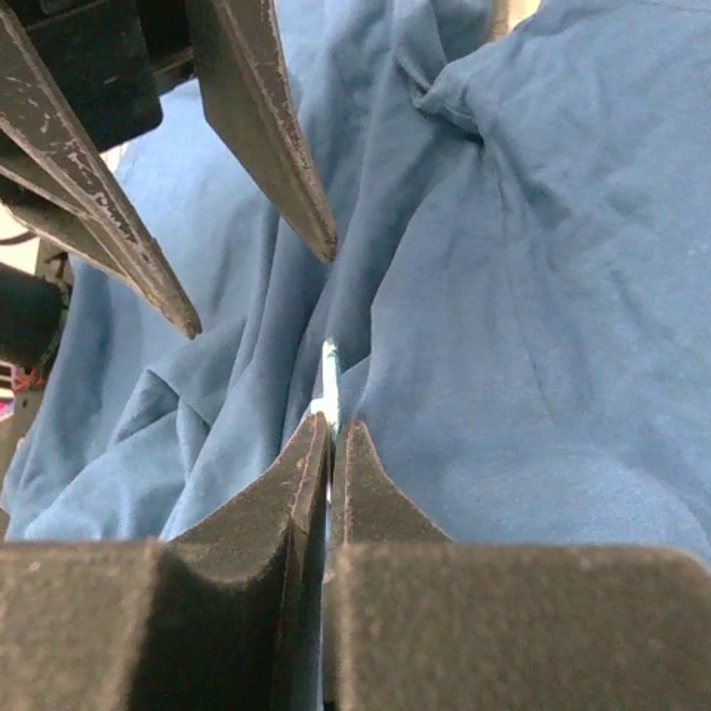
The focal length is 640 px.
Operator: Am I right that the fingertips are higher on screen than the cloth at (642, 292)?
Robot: No.
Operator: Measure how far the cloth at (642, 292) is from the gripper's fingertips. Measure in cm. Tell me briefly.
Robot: Close to 13.3 centimetres.
